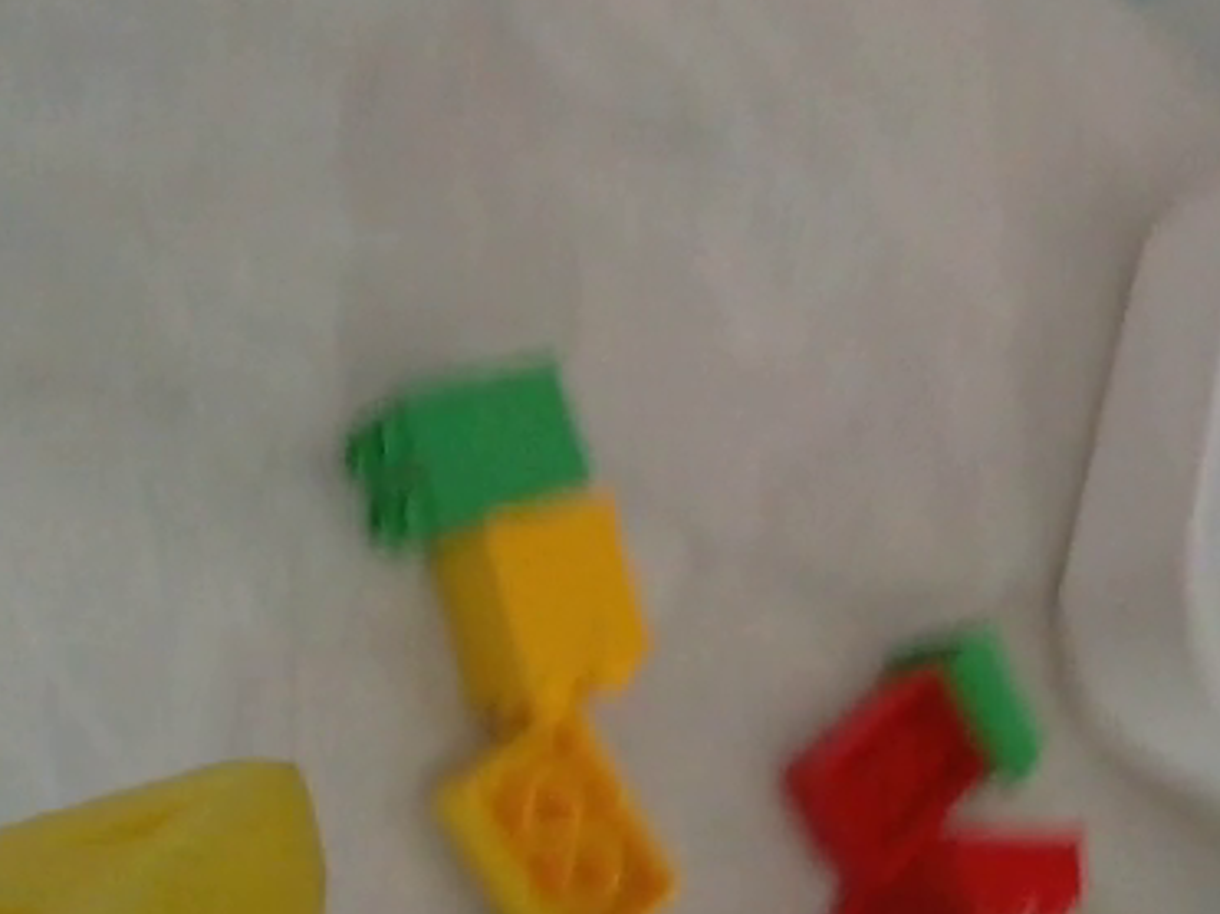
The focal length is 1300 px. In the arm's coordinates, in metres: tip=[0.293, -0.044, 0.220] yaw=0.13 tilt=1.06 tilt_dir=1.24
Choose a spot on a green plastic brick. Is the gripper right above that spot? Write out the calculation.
Green plastic brick: pixel (465, 448)
Going straight down, the gripper lands at: (124, 903)
Error right in the image: about 0.042 m
Error up in the image: about 0.089 m
Image right, in the arm's axes = (cos(yaw), sin(yaw)) = (cos(0.13), sin(0.13)) = (0.992, 0.130)
Image up, in the arm's axes = (-sin(yaw), cos(yaw)) = (-0.130, 0.992)
Move = error right * image right + error up * image up = 0.042 * (0.992, 0.130) + 0.089 * (-0.130, 0.992) = (0.030, 0.094) m
New position = tip + move = (0.293, -0.044) + (0.030, 0.094) = (0.323, 0.050) m
Length of the move = sqrt(0.030^2 + 0.094^2) = 0.099 m
Lined up (within 0.02 m)? 0.099 >= 0.02, so no
